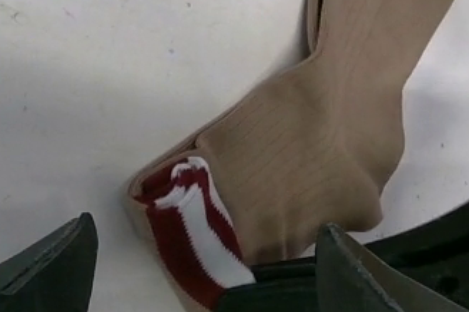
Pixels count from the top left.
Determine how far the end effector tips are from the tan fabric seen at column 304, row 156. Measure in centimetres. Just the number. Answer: 10.0
